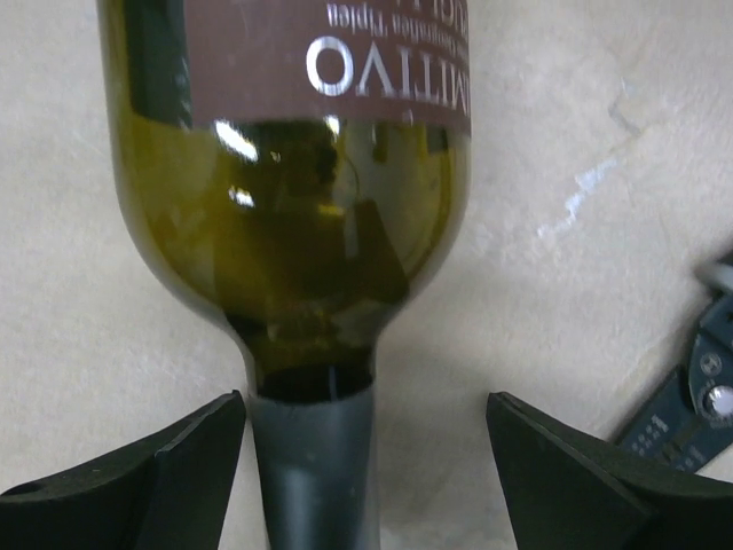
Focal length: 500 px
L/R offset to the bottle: Left 1.1 cm
